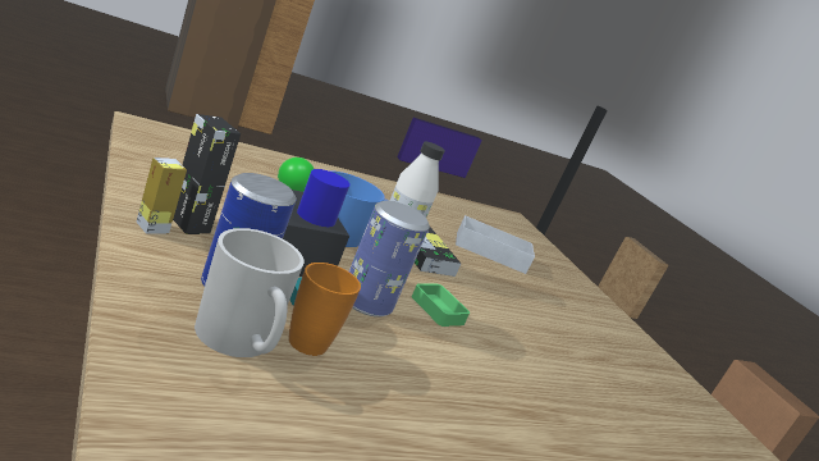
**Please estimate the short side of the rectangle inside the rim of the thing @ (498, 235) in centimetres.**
5.9

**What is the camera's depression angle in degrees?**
20

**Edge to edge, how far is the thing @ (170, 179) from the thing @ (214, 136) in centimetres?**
1.9

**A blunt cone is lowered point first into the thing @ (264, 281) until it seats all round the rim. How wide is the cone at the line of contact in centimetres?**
7.1

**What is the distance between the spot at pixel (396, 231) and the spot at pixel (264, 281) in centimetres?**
19.0

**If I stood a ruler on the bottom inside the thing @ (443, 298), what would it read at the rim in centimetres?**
1.5

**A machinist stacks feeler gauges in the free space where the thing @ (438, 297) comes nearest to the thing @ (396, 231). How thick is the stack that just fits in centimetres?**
4.6

